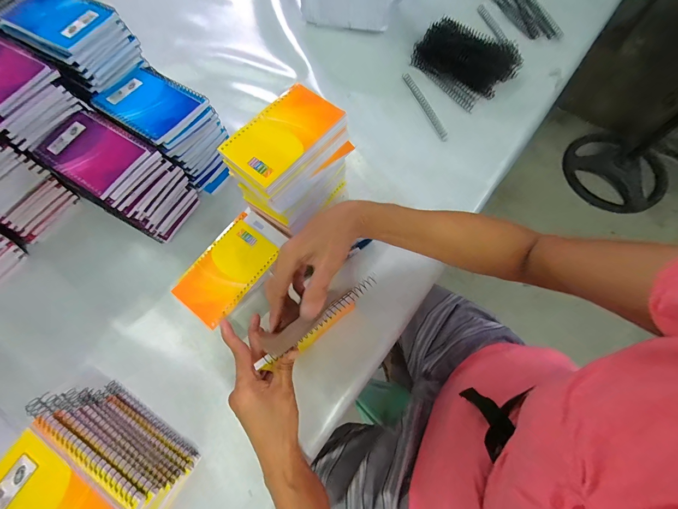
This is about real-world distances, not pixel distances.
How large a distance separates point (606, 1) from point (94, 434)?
1.13 meters

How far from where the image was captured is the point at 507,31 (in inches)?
23.16

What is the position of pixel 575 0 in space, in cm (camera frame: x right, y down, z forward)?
(52.8, -56.8, 68.6)

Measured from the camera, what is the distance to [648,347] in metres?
0.22

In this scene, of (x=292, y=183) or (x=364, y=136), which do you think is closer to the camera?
(x=292, y=183)

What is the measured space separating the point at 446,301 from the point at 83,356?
0.57 m

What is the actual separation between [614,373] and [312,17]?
0.73 meters

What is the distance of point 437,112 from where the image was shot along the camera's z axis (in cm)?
52.3

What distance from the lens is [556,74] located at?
0.54m

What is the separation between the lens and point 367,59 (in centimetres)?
58.4

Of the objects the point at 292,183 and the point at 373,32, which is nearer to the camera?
the point at 292,183

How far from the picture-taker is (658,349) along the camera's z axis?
0.21 m

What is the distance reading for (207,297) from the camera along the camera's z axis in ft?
1.27

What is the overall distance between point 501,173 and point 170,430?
0.58 m

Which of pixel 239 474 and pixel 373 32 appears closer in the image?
pixel 239 474

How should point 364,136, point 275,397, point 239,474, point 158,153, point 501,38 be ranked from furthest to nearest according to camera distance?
point 501,38 > point 364,136 > point 158,153 > point 239,474 > point 275,397

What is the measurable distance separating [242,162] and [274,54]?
380mm

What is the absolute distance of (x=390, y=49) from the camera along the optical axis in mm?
594

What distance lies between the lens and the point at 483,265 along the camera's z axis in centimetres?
36.3

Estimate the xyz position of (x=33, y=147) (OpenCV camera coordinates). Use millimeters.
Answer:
(-398, -139, 400)

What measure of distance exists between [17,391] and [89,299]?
0.13 meters

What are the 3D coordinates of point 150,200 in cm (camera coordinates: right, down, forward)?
(-25.5, -7.3, 41.7)

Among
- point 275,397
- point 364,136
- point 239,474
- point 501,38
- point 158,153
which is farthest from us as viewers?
point 501,38
